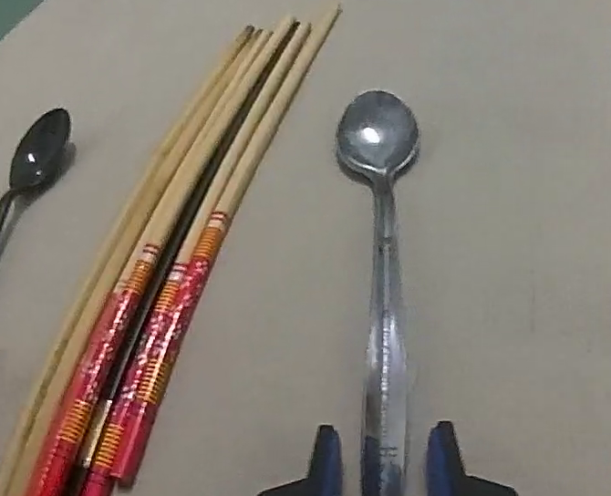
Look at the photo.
Question: The spot at pixel 261,113 vs the spot at pixel 344,482: how much deeper into the scene is the first?
Answer: Approximately 9.8 cm

Question: How much distance separates the camera from the spot at pixel 548,495?
Answer: Approximately 10.8 cm

Question: So how much further back is the spot at pixel 540,75 than the spot at pixel 269,291, then?
Answer: Approximately 3.8 cm

Question: Depth estimate for the spot at pixel 185,478, please.
Answer: Approximately 13.3 cm

